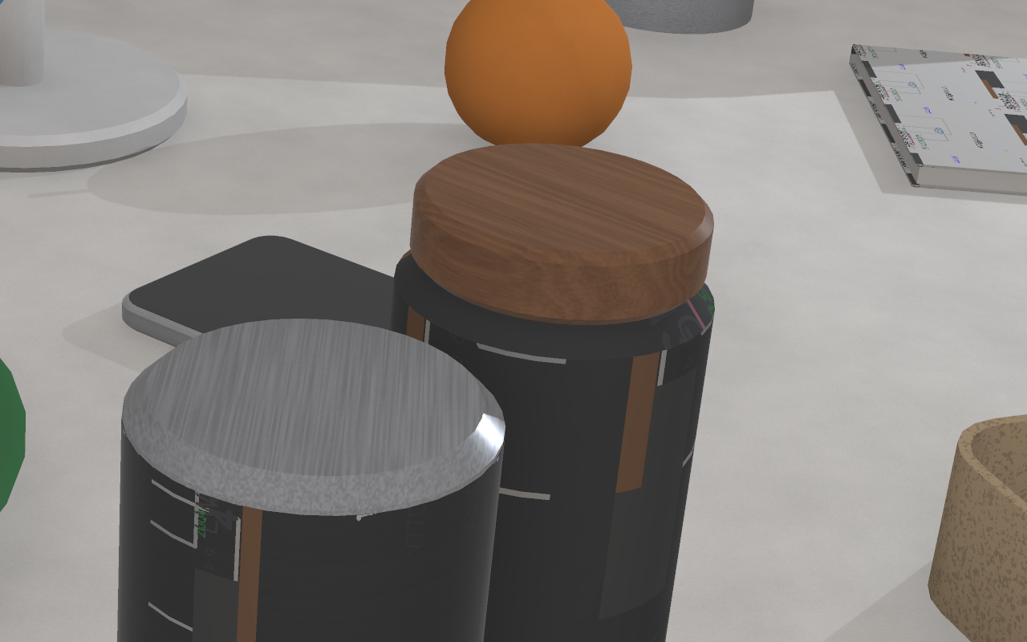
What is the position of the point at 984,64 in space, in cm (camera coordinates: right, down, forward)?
(20.9, -11.4, 95.2)

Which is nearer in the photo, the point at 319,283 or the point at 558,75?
the point at 319,283

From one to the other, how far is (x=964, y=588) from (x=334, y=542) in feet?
0.811

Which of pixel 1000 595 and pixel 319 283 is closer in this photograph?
pixel 1000 595

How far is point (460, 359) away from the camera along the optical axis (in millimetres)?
407

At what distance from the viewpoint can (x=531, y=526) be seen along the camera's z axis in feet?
1.367

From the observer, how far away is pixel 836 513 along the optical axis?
59.7 centimetres

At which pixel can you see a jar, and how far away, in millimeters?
[571,370], 402 millimeters

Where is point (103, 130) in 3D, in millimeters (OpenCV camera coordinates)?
(-147, -68, 768)

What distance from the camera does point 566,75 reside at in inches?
30.94

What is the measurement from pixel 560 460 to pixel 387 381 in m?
0.049

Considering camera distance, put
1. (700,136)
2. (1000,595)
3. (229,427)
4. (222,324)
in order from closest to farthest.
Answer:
(229,427)
(1000,595)
(222,324)
(700,136)

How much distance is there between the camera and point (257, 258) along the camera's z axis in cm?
69.4

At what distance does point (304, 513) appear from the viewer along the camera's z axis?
343 millimetres

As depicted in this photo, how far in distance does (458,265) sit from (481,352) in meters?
0.017

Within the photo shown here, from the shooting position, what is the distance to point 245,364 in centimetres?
37.7

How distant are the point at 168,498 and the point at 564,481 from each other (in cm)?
9.1

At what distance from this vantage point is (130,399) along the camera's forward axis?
36.7 centimetres
